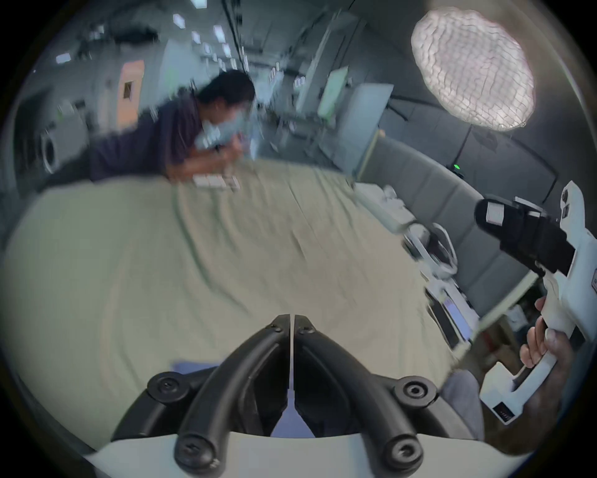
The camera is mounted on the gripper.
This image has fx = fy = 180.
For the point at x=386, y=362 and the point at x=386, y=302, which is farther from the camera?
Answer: point at x=386, y=302
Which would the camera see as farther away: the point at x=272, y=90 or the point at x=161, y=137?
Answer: point at x=272, y=90
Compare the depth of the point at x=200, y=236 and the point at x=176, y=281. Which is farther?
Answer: point at x=200, y=236
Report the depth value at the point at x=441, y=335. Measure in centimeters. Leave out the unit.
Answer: 33.1
